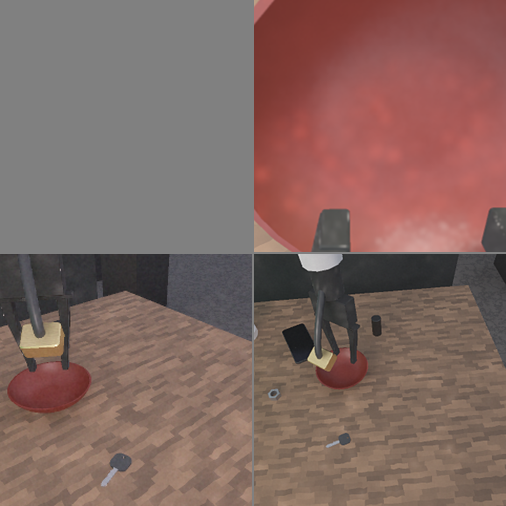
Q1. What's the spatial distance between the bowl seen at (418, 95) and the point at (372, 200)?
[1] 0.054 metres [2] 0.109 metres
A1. 1

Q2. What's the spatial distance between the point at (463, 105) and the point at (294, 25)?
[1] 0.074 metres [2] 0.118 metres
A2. 1

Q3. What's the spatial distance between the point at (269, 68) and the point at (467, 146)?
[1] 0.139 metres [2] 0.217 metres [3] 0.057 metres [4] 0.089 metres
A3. 4

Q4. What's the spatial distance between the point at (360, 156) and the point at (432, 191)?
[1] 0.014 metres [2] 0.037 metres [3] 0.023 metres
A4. 2

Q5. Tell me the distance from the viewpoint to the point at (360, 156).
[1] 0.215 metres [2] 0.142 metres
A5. 2

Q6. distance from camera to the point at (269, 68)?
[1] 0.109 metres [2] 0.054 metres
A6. 1

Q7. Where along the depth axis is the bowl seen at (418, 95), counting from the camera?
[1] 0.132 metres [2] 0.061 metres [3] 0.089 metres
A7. 1

